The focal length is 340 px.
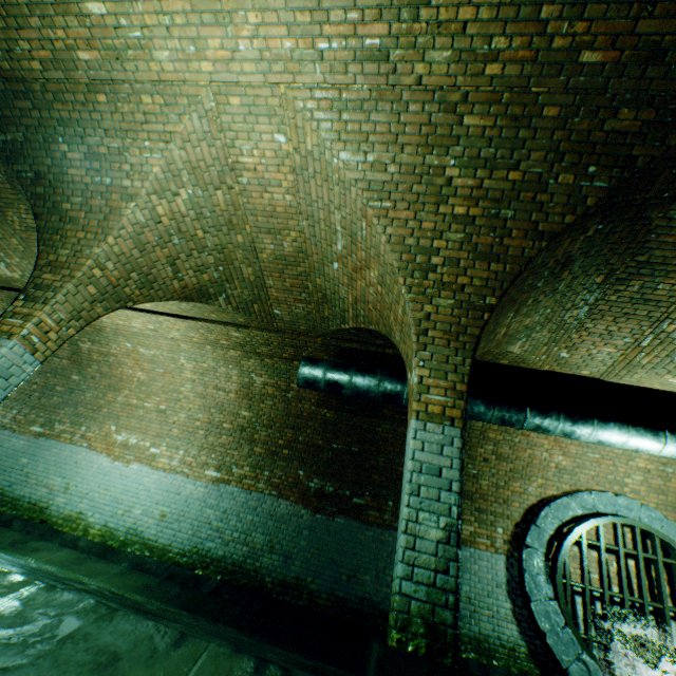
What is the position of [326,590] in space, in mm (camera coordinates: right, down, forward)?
(-208, 4742, 6336)

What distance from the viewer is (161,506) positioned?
24.3 feet

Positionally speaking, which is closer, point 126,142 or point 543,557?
point 126,142

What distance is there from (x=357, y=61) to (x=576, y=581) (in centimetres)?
846

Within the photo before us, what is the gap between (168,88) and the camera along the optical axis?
3.83 m

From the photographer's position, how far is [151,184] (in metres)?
4.38

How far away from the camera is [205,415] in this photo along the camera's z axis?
8414mm

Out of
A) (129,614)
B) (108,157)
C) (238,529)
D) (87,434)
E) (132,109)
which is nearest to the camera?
(129,614)

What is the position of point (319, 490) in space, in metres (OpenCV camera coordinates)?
(-0.41, 3.35, 7.42)

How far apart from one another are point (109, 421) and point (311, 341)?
19.8ft

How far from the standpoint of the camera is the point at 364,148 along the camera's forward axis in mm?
3678

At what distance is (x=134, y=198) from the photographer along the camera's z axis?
4.43 meters

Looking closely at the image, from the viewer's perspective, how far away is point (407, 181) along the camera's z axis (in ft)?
12.1

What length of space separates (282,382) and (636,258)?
6.58 metres

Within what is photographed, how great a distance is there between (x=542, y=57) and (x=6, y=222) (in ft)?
28.4

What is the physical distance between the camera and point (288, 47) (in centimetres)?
320

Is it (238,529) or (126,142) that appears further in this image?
(238,529)

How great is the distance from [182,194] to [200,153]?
631 millimetres

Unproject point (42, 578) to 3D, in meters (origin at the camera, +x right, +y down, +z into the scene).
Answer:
(-2.12, 1.73, 2.43)

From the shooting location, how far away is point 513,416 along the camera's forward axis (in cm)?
565

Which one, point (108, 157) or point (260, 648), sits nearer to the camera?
point (260, 648)

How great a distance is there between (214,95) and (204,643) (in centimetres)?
491

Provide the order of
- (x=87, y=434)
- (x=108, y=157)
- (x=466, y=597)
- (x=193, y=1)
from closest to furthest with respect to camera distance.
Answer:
(x=193, y=1)
(x=108, y=157)
(x=466, y=597)
(x=87, y=434)
